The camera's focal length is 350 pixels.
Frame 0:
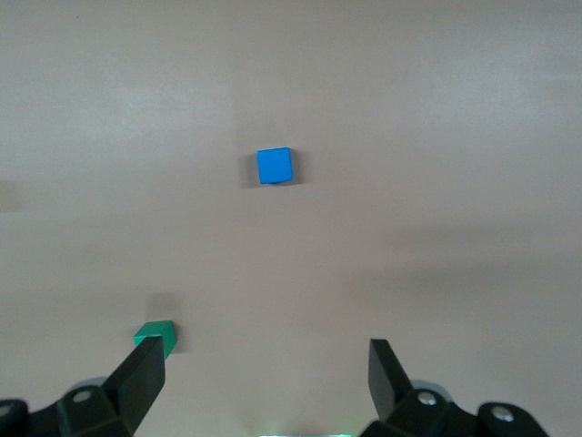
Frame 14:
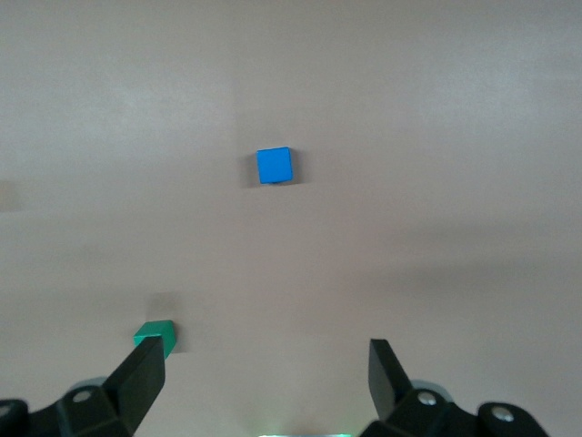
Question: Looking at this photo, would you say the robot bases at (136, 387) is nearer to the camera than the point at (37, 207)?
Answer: Yes.

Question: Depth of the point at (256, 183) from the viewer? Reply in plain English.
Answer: Maybe 0.58 m.

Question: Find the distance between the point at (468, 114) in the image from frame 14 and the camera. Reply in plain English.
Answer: Its depth is about 0.55 m.

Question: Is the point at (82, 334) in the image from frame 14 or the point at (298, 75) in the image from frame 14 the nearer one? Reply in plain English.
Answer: Pretty sure it's the point at (298, 75) in the image from frame 14.

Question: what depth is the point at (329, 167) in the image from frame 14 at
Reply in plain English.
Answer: The point at (329, 167) in the image from frame 14 sits about 0.57 m away.

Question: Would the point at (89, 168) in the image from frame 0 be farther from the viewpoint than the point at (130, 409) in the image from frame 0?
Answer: Yes.

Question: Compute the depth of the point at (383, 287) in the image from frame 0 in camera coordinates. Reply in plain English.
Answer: It's 0.61 m away.

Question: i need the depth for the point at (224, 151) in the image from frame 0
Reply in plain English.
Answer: Maybe 0.57 m.

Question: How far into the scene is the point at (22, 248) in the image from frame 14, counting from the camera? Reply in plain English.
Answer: Estimated at 0.61 m.

